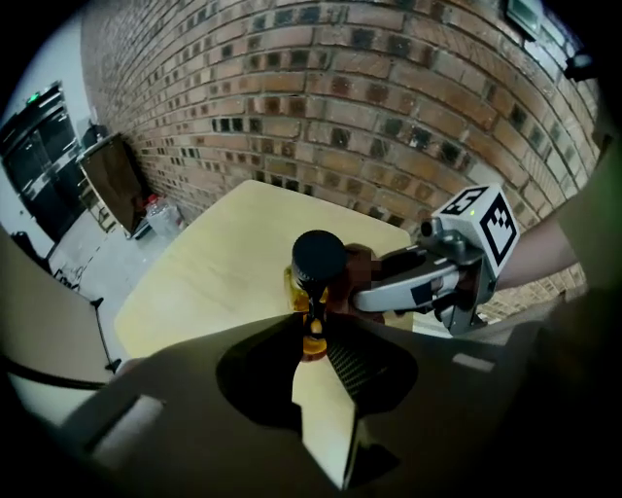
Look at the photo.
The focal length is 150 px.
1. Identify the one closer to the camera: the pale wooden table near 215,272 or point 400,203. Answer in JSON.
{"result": "pale wooden table near 215,272"}
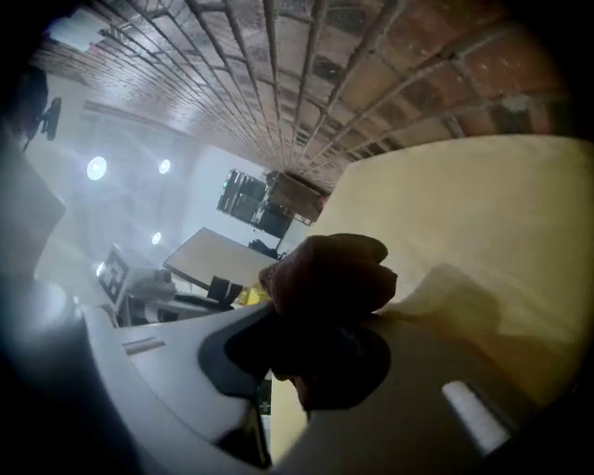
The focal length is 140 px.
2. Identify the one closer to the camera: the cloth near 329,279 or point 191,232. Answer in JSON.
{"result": "cloth near 329,279"}
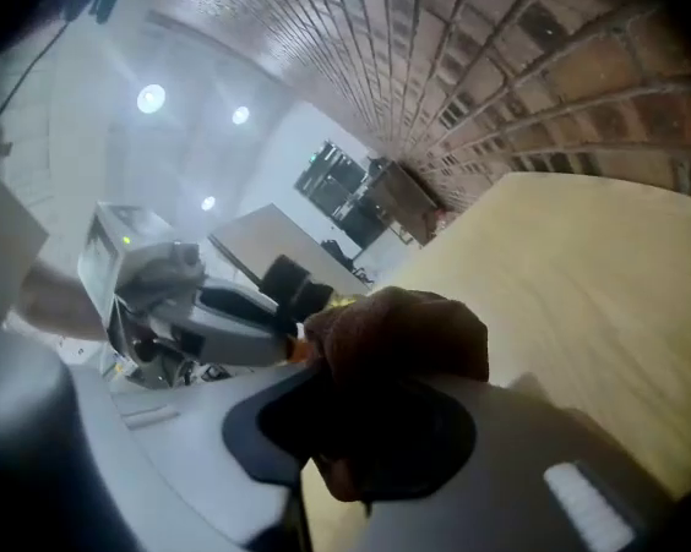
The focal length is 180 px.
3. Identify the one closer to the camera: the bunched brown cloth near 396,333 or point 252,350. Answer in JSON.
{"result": "bunched brown cloth near 396,333"}
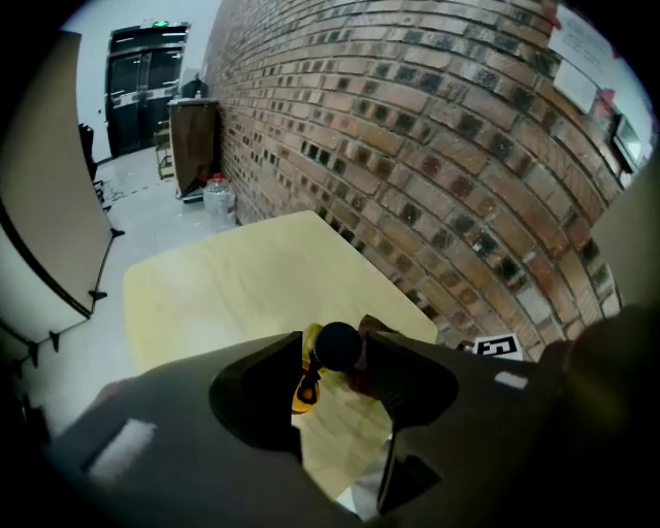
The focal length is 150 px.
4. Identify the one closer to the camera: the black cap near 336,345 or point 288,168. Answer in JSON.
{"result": "black cap near 336,345"}
